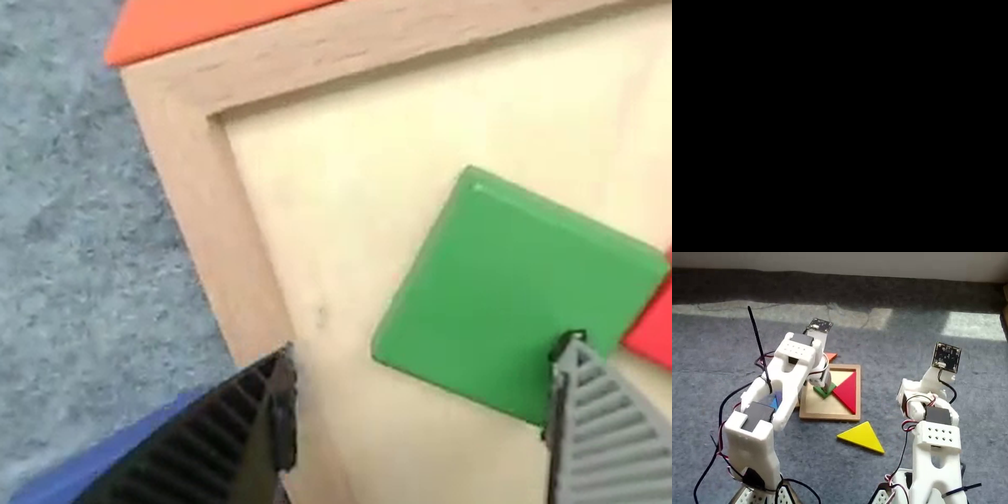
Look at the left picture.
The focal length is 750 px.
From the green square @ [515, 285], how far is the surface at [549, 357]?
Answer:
Approx. 1.4 centimetres
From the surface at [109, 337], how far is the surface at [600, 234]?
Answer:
Approx. 8.4 centimetres
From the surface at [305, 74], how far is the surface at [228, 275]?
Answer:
Approx. 3.4 centimetres
